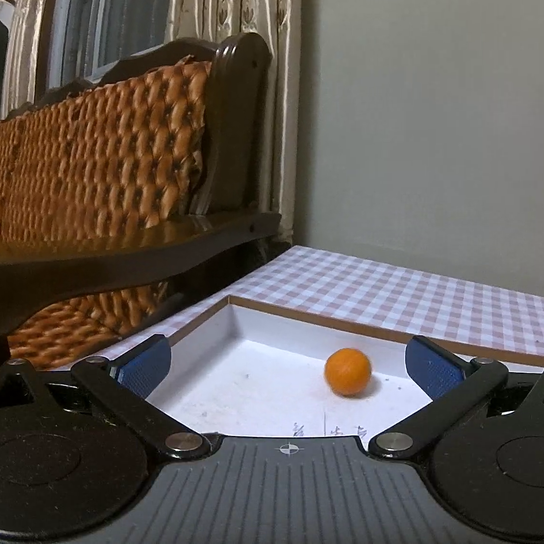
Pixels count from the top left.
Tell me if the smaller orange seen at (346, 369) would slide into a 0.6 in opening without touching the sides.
no

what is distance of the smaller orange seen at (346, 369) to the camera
26.8 cm

